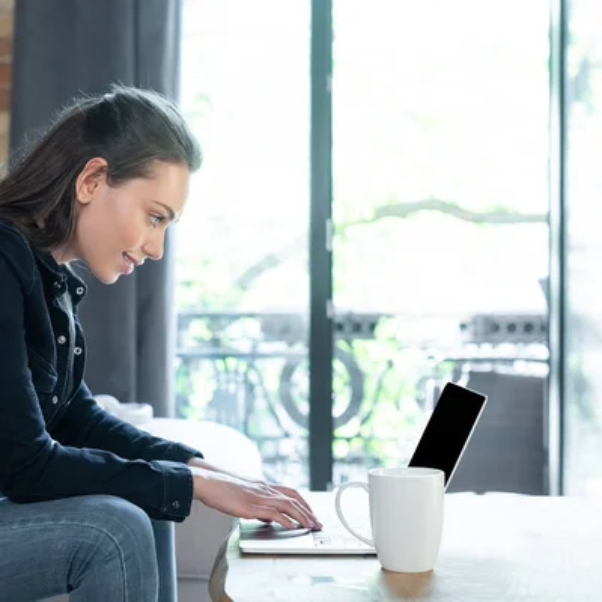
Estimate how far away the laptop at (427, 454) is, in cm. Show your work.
Opposite edges: (242, 553), (480, 393)
Actual size ≈ 36.8 cm
Size in the image = √((480 − 242)² + (553 − 393)²) = 287 px
Focal length ≈ 1080 px
Distance from the camera = focal length × actual size ÷ size in the image = 1080 × 36.8 ÷ 287 = 138.5 cm
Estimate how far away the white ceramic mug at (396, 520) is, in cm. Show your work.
Opposite edges: (336, 513), (443, 513)
Actual size ≈ 11.5 cm
Size in the image = 443 − 336 = 107 px
Distance from the camera = focal length × actual size ÷ size in the image = 1080 × 11.5 ÷ 107 = 116.1 cm
